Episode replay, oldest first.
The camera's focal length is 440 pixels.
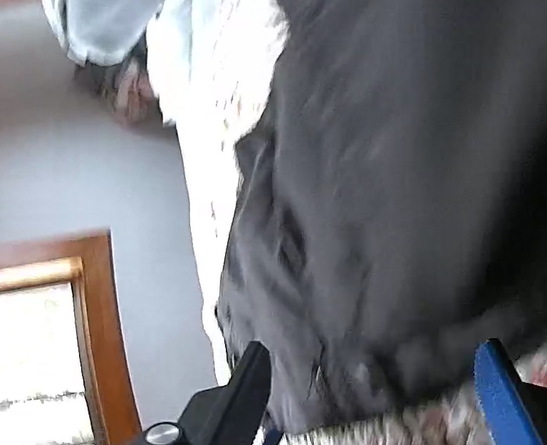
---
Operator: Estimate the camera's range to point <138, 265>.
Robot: Point <138, 265> lies at roughly 176 cm from the camera.
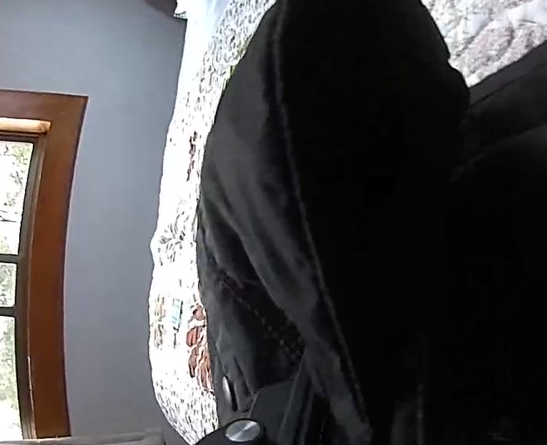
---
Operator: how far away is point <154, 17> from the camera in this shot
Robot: The estimated depth of point <154, 17> from the camera is 183 cm.
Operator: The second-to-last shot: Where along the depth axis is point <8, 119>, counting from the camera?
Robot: The distance between the lens and point <8, 119> is 203 cm.
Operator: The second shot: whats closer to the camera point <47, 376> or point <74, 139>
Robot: Looking at point <47, 376> and point <74, 139>, what sits nearer the lens is point <47, 376>.
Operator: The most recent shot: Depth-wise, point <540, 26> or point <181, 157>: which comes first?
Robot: When point <540, 26> and point <181, 157> are compared by distance to the camera, the closer is point <540, 26>.
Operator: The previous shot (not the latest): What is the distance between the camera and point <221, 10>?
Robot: The distance from the camera to point <221, 10> comes out to 70 cm.
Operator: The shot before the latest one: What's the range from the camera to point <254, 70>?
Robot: Looking through the camera, point <254, 70> is about 51 cm away.
